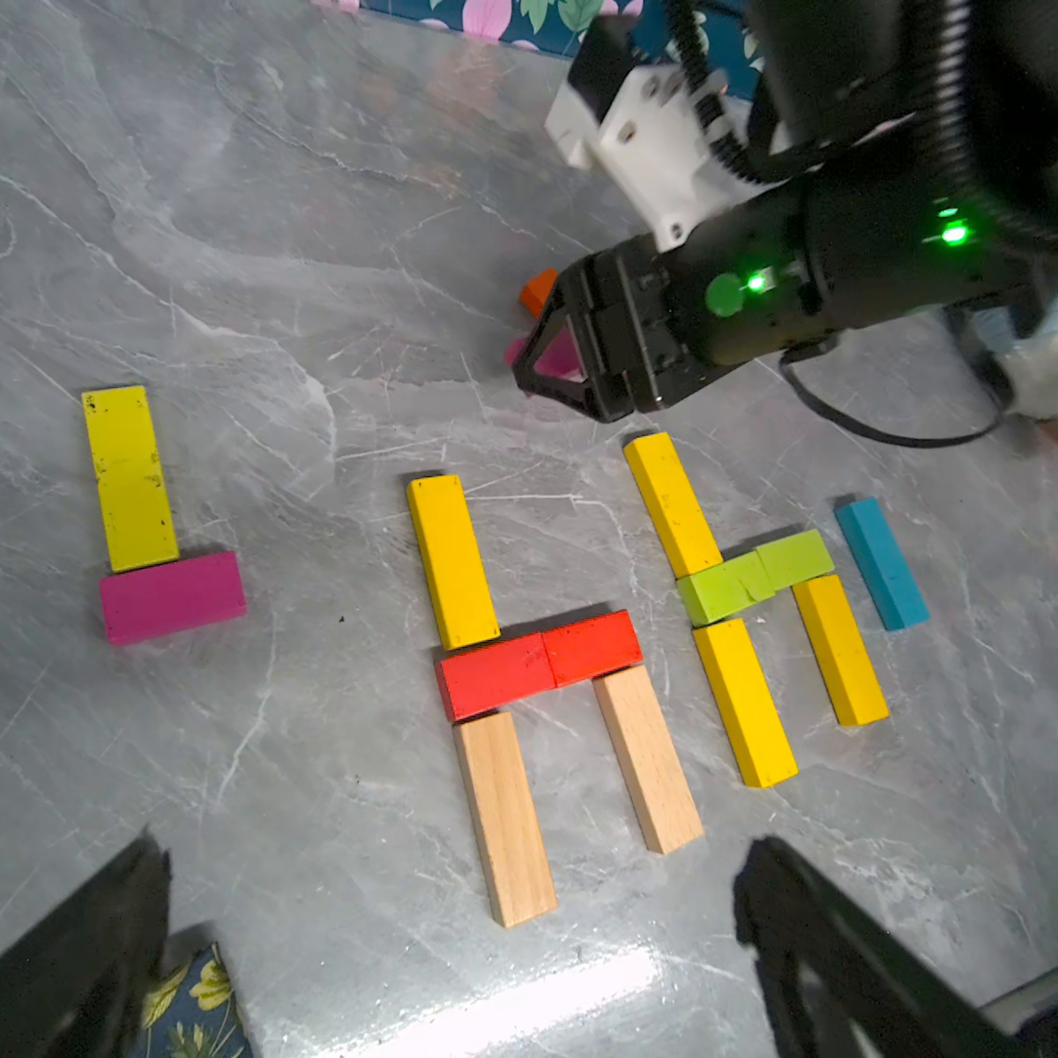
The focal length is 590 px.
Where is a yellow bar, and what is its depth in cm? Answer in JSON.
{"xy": [117, 409], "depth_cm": 29.8}
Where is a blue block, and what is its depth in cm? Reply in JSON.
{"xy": [887, 575], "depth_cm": 42.3}
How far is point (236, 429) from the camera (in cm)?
32.7
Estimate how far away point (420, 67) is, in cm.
46.4
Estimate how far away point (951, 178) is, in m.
0.151
